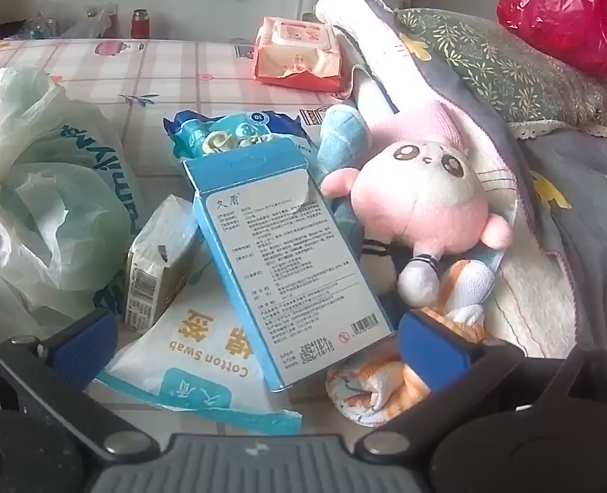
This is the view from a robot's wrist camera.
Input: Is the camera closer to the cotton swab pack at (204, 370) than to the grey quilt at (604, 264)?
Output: yep
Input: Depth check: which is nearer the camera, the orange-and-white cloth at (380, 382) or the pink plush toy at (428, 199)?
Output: orange-and-white cloth
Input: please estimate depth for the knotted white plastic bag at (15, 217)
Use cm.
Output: 21
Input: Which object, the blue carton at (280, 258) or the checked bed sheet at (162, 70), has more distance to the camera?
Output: checked bed sheet
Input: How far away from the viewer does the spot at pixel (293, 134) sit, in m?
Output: 0.38
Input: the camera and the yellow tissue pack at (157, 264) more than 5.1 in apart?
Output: yep
